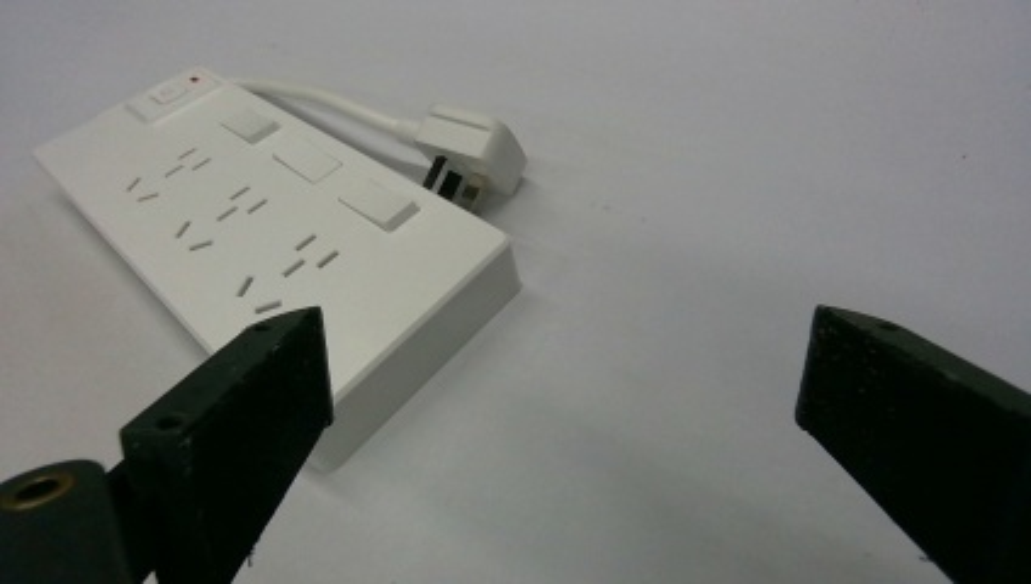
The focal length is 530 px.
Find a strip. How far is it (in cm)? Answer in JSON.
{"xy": [278, 229], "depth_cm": 18.0}
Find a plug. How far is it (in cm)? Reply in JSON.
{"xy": [475, 147], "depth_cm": 18.5}
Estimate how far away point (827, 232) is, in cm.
18.4
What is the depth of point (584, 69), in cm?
26.7
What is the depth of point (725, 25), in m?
0.279
